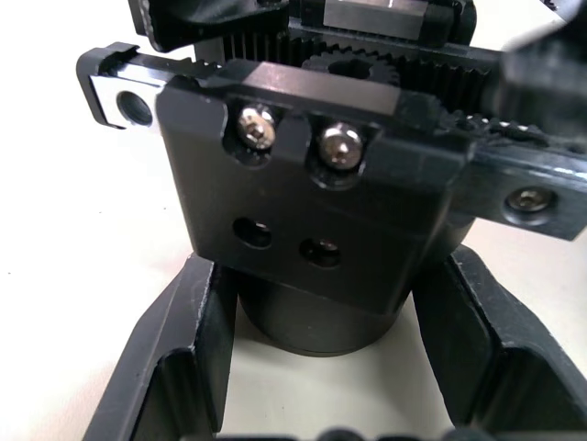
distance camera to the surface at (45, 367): 3 inches
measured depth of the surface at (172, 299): 3 inches
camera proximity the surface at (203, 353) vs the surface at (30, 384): the surface at (203, 353)
